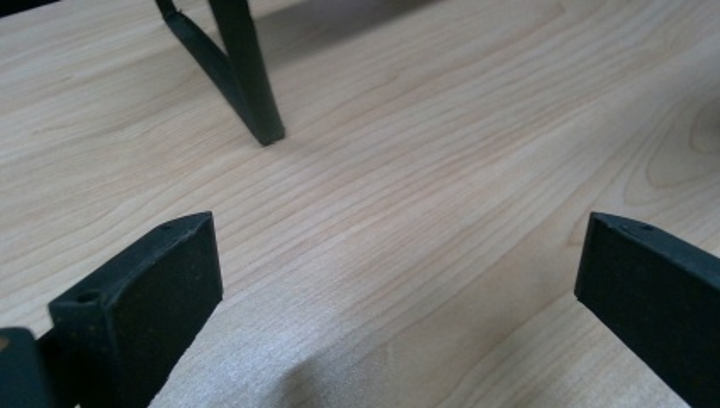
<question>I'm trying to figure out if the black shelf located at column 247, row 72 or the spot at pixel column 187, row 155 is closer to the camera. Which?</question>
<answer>black shelf located at column 247, row 72</answer>
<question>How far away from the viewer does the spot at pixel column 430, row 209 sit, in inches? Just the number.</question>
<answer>5.5</answer>
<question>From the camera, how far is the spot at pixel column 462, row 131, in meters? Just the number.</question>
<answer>0.166</answer>
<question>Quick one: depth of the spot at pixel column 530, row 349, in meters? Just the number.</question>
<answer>0.106</answer>
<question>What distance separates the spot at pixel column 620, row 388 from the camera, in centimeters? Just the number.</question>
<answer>9.8</answer>
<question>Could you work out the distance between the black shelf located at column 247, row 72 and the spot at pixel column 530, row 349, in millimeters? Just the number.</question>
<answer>140</answer>
